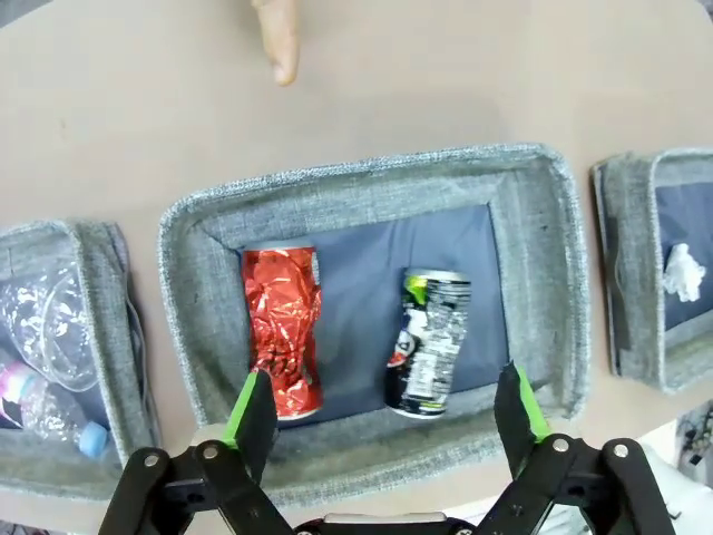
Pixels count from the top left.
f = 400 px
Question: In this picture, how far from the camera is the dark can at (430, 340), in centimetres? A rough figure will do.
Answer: I'd estimate 29 cm.

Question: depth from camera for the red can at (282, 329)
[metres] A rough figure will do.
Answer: Approximately 0.28 m.

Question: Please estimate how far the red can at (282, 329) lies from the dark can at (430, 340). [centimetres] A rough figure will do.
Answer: Roughly 11 cm.

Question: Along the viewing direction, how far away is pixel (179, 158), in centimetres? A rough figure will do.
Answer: About 31 cm from the camera.

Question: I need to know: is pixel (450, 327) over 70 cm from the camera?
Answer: No

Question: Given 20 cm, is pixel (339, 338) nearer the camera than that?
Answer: No

